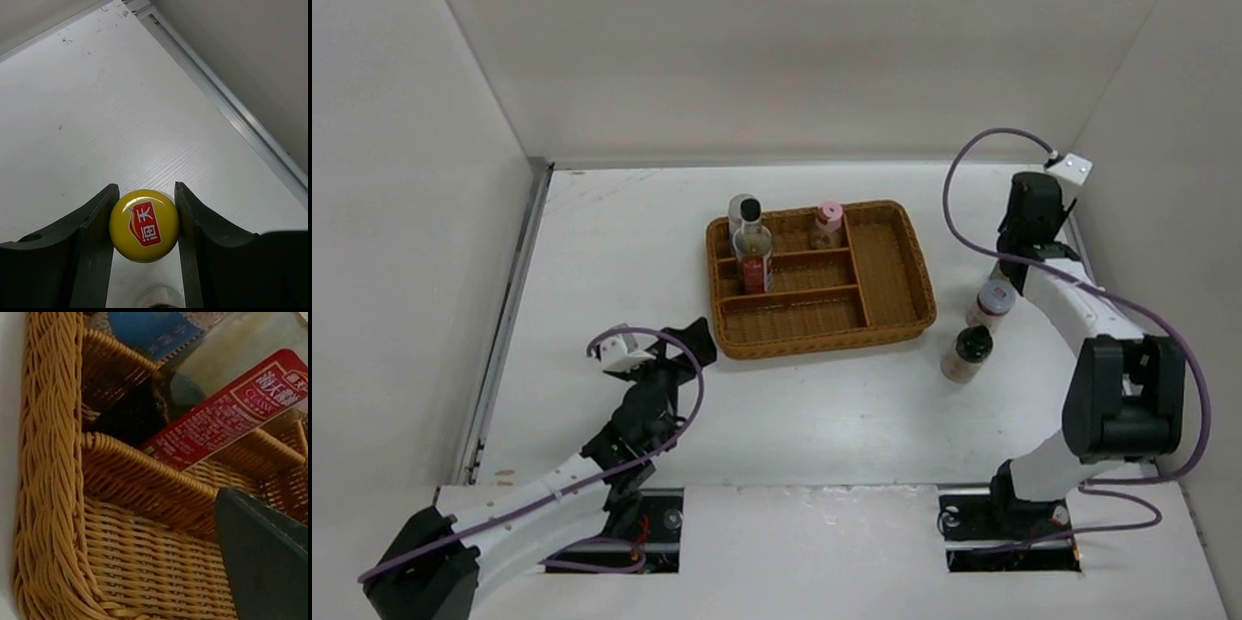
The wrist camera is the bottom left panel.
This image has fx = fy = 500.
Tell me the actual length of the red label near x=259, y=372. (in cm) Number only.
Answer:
9.9
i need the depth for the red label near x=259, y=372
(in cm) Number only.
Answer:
25.8
